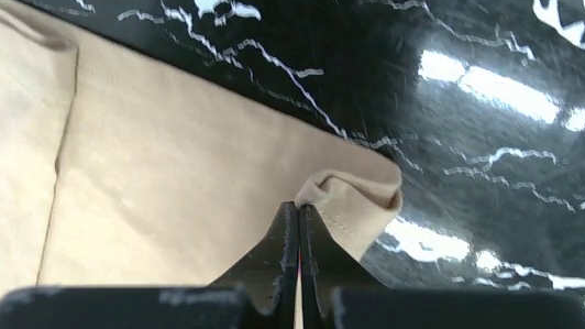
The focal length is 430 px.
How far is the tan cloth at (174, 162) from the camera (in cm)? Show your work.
True size ≈ 17.8 cm
Edges: (6, 162), (392, 162)
Size in the image = 392 − 6 = 386 px
Distance = focal length × true size ÷ size in the image = 430 × 17.8 ÷ 386 = 19.8 cm
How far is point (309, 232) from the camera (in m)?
0.114
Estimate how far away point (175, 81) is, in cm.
17.9
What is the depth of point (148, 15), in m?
0.171
